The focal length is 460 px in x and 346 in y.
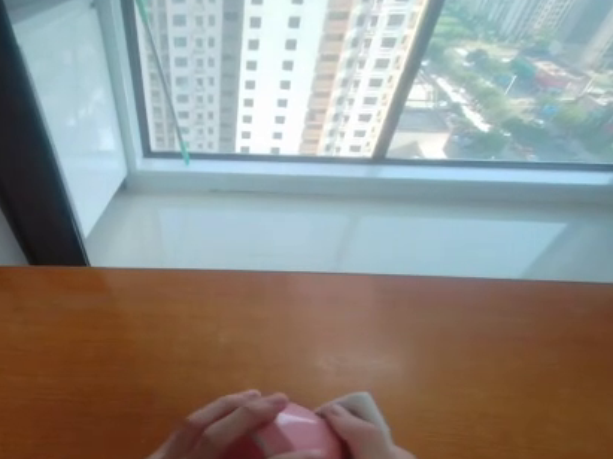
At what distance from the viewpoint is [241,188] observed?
214.5 cm

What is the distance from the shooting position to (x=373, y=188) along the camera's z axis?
7.091 feet

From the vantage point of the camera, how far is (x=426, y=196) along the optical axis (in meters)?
2.234

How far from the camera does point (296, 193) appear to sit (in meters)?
2.156

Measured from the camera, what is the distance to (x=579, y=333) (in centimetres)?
54.4

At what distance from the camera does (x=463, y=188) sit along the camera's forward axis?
2.270m
